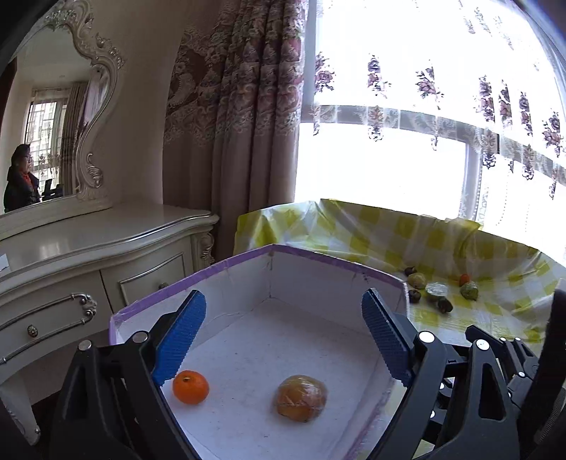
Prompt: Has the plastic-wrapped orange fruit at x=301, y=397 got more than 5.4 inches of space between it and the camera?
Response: Yes

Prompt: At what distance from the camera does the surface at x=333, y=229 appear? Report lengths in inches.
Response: 23.5 inches

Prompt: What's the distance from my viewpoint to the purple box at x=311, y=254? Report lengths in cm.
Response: 37.1 centimeters

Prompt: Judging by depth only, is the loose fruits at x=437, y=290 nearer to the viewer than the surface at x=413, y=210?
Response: Yes

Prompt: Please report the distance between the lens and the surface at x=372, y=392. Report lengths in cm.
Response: 19.1 centimeters

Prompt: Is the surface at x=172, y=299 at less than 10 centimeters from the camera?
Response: No

